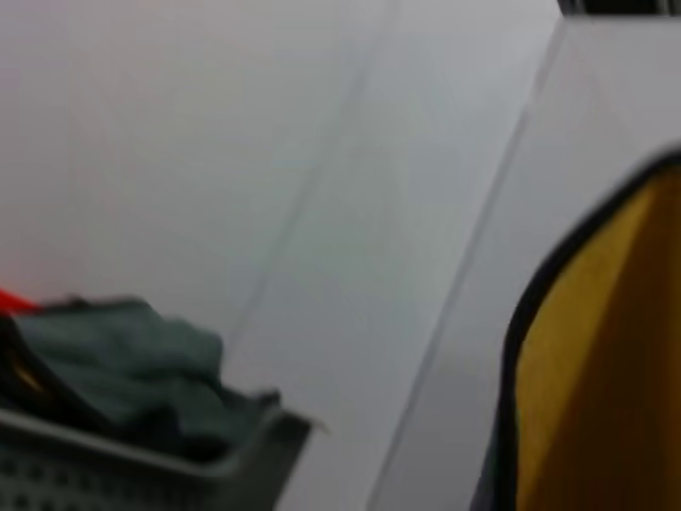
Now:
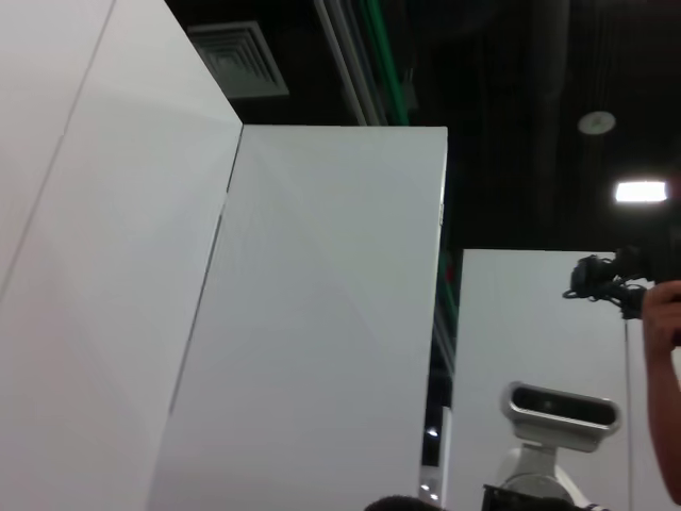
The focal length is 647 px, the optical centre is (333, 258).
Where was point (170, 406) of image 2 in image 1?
[451, 289]
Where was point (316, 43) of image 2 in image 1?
out of view
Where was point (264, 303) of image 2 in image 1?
[565, 200]
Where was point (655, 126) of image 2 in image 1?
out of view
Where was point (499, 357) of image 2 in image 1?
out of view
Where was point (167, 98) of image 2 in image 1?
out of view
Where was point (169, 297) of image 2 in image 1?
[466, 177]
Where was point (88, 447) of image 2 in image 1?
[379, 303]
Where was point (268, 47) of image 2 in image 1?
out of view
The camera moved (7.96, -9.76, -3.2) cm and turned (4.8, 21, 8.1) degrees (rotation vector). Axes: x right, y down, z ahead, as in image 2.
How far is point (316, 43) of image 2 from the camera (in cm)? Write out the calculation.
Same point in image 1: out of view, so can't triangulate
Depth by eye ≈ 337.2 cm
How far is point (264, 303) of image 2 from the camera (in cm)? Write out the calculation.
Same point in image 1: (565, 200)
Lens distortion: small
Without the rotation = (565, 200) rotated by (-4.8, -21, -8.1) degrees = (313, 243)
Parallax in y = 243 - 303 = -60 px
Pixels from centre = 243 - 258 = -15 px
Depth = (focal length · move down - pixels from centre · move ahead) / parallax = (647 · (-9.76) - (-15) · (-3.2)) / (-60) = (-6314.72 - 48) / (-60) = -6362.72 / (-60) = 106.0 cm
